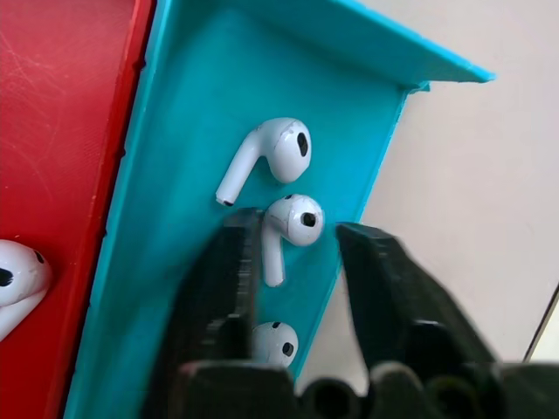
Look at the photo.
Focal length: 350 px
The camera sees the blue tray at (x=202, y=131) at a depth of 9.2 cm.
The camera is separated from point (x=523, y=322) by 16.0 cm.
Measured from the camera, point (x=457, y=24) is 11.0 cm away.
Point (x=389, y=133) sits 11.0 cm from the camera.
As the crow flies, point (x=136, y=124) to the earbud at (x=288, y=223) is 4.5 cm.
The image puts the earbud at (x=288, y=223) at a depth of 9.5 cm.
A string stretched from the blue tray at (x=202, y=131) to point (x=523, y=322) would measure 16.9 cm.
